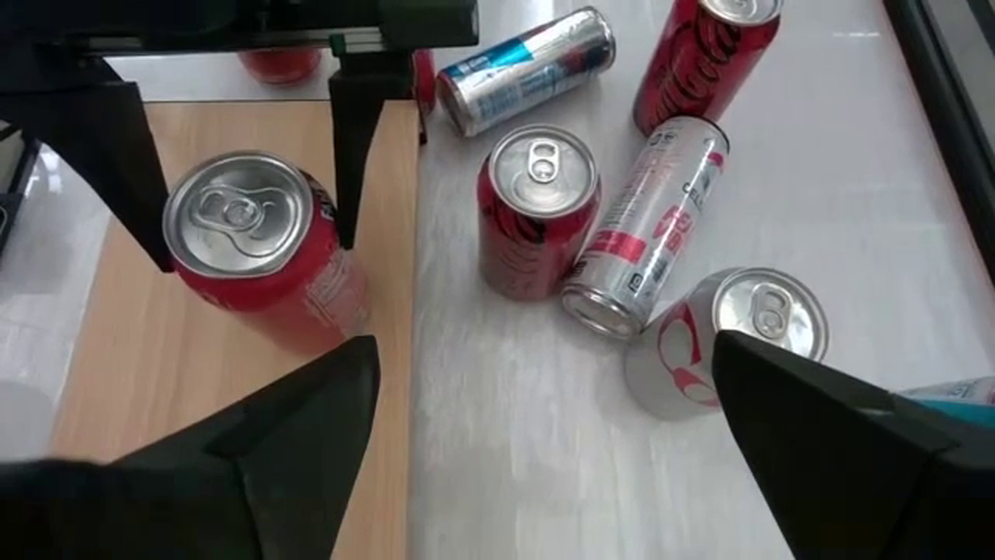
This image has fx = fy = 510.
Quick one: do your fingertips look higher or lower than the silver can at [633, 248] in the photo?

lower

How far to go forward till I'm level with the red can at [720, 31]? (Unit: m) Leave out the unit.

0.232

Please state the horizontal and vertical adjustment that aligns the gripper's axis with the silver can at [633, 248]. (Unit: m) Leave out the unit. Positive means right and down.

0.073, 0.036

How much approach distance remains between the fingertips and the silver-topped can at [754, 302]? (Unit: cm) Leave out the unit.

11.6

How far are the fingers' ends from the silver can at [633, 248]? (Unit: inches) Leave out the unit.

8.6

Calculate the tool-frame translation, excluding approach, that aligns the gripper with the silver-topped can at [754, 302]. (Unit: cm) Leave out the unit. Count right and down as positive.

10.7, 3.5

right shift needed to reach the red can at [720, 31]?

yes

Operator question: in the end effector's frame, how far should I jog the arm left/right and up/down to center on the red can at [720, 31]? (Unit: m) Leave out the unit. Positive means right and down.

0.121, -0.087

